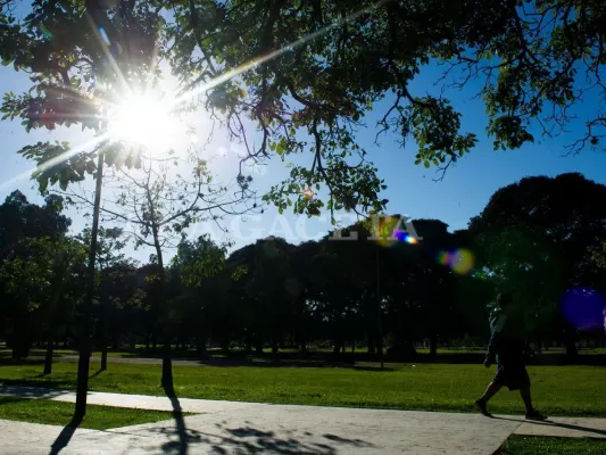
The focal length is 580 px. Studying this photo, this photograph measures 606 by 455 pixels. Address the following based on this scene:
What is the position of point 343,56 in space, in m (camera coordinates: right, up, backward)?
(0.61, 2.55, -8.68)

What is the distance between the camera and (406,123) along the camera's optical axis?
894 centimetres

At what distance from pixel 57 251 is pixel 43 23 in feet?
52.4

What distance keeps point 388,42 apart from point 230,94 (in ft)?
8.23

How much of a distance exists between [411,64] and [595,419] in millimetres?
5653

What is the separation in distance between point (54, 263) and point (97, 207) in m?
12.0

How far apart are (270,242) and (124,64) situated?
166 ft

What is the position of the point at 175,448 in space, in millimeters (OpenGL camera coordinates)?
(-1346, -2337, -6121)

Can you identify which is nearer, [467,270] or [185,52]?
[185,52]

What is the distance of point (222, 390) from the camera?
14.0 metres

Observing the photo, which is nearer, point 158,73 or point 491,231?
point 158,73

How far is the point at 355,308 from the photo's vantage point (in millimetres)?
56923

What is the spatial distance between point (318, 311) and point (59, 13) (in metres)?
53.7

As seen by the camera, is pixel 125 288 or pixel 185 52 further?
pixel 125 288

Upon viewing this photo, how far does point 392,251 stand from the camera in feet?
166

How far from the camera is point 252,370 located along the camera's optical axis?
2913 centimetres

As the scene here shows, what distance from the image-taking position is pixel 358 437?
6.70m

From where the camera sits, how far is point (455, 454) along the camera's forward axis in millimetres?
5686

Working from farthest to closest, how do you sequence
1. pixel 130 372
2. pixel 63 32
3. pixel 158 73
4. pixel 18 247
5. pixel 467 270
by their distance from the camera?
1. pixel 467 270
2. pixel 18 247
3. pixel 130 372
4. pixel 158 73
5. pixel 63 32

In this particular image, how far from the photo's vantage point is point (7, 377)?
806 inches

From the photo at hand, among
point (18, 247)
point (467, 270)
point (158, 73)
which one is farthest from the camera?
point (467, 270)

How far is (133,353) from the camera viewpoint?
200ft

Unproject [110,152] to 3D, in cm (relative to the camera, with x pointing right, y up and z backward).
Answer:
(-212, 82, -638)
